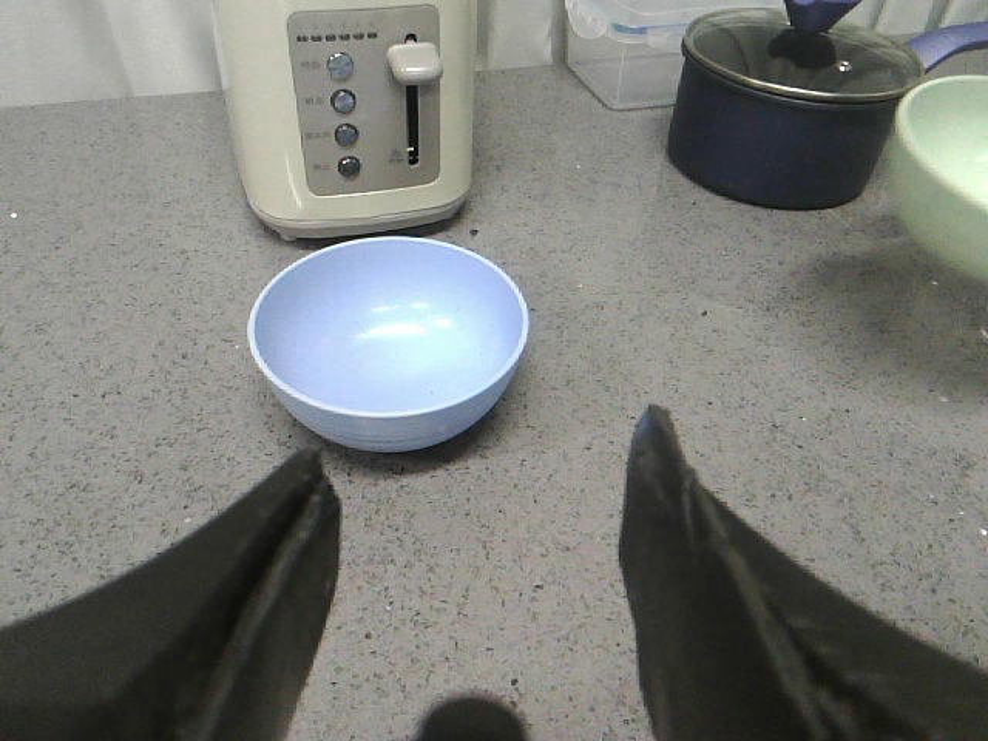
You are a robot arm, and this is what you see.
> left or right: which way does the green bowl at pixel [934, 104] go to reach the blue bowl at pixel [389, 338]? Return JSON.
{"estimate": "left"}
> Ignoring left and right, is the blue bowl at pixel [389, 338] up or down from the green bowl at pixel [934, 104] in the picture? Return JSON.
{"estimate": "down"}
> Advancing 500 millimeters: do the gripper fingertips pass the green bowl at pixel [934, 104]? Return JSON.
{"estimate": true}
